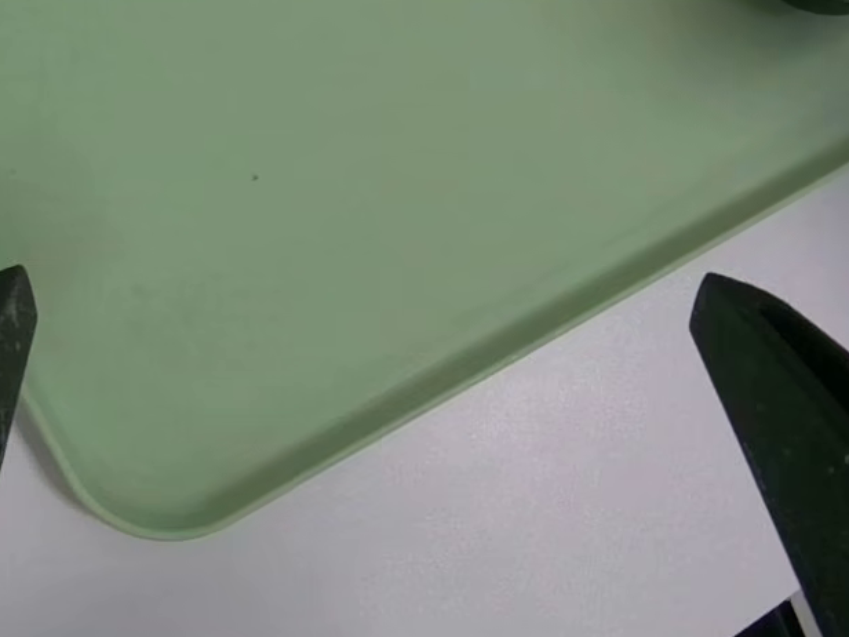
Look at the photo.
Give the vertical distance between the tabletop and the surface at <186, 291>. ~0.0 inches
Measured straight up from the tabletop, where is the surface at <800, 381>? ~7.3 inches
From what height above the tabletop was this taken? ~10.4 inches
